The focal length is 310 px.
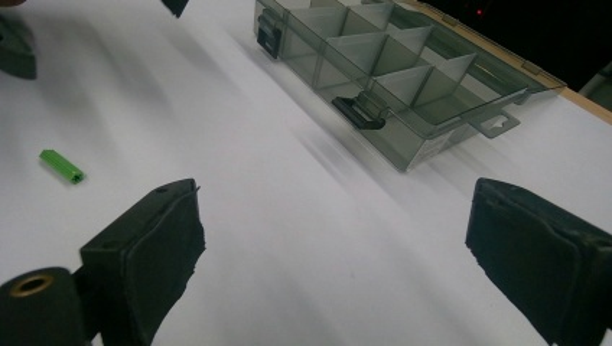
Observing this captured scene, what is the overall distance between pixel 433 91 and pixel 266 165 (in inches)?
5.66

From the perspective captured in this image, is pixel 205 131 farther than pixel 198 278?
Yes

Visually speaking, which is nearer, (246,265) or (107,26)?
(246,265)

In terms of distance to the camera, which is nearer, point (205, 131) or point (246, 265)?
point (246, 265)

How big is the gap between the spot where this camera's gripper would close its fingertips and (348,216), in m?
0.066

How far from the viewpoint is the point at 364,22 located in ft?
0.860

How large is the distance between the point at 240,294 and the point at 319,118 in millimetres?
136

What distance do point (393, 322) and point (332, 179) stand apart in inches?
3.29

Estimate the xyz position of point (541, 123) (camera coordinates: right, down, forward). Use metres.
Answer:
(0.222, -0.047, 0.292)

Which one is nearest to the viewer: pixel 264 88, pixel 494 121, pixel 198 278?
pixel 198 278

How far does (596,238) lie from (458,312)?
0.106m

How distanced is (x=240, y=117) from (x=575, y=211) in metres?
0.240

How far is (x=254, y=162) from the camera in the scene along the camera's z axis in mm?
186

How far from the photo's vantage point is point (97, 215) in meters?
0.144

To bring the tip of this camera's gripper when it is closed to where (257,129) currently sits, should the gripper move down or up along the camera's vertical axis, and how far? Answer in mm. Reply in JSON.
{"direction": "up", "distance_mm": 35}

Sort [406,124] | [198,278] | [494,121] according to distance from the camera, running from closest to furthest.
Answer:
[198,278], [406,124], [494,121]

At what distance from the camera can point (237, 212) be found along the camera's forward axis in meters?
0.161

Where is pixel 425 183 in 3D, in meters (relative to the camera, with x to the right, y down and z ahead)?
(0.078, 0.007, 0.205)

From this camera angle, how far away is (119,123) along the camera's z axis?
18.4cm

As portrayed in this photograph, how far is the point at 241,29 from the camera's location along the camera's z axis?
29.3 cm

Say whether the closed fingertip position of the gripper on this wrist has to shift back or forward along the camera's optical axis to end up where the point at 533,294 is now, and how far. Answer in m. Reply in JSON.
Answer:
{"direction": "back", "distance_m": 0.040}

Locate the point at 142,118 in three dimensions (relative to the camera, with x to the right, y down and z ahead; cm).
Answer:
(-10.0, -3.3, 19.1)

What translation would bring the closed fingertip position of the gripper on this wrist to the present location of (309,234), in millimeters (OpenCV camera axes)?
(-7, 25, 49)

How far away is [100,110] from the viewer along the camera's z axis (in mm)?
188

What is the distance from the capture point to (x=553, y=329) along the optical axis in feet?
0.219

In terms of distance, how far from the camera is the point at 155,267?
0.216ft

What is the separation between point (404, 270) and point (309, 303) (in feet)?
0.175
